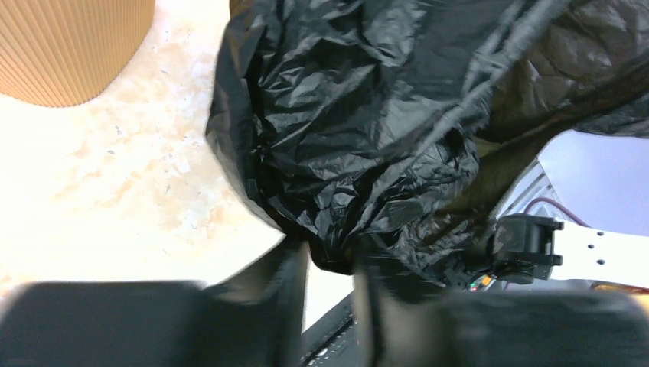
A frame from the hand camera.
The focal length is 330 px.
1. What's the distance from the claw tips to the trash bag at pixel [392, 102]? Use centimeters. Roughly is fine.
6
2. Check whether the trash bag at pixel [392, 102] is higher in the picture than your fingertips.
yes
